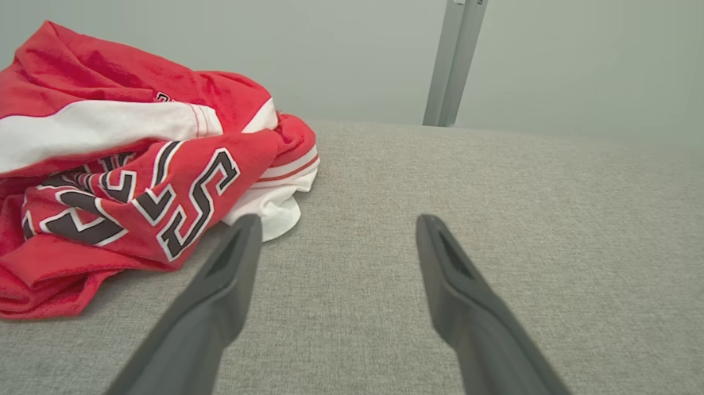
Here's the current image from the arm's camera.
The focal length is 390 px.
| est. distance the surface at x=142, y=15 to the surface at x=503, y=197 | 65 cm |
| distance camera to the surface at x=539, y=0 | 68 cm |
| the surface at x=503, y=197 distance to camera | 33 cm |
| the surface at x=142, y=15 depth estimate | 64 cm |
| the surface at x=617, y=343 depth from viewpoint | 22 cm |
